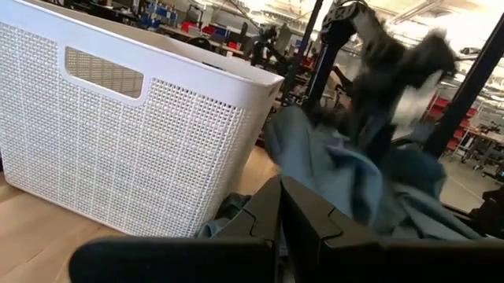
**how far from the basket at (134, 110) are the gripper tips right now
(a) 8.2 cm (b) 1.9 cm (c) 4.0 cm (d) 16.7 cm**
d

